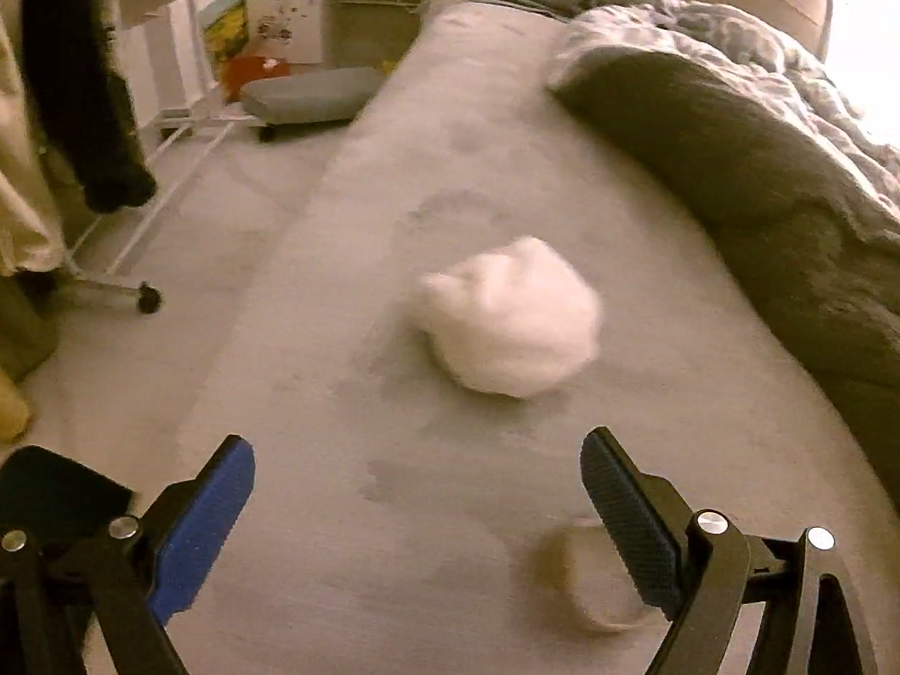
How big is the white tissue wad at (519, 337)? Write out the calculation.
Real size ≈ 5.9 cm
Endpoints: (486, 253), (541, 392)
Apparent size = √((541 − 486)² + (392 − 253)²) = 149 px
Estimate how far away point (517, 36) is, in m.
0.569
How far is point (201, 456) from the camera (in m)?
0.154
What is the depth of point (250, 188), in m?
0.991
